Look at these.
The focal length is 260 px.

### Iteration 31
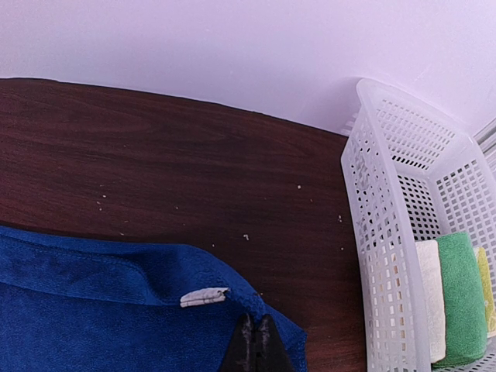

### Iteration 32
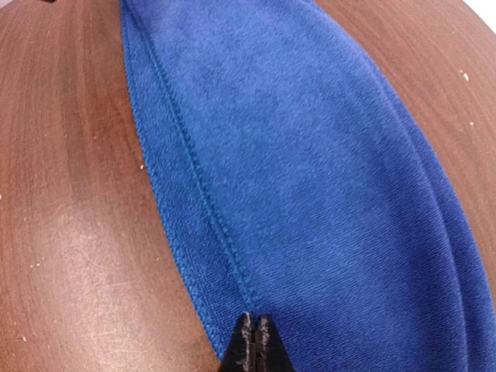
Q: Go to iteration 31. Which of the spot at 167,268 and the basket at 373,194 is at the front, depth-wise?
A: spot at 167,268
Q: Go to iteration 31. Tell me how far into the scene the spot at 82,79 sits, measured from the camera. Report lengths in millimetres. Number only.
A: 263
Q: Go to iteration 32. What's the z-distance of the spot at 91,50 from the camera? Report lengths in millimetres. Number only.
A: 151
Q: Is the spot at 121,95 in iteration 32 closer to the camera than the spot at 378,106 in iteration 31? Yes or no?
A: Yes
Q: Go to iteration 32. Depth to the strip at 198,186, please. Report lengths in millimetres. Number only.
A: 116
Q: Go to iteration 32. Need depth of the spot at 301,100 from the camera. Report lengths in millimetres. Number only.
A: 132
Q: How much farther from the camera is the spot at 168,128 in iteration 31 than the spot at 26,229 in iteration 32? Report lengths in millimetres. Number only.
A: 161
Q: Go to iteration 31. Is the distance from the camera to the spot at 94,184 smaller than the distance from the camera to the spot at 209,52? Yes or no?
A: Yes
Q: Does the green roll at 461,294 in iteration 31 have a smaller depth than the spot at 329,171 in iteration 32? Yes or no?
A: No
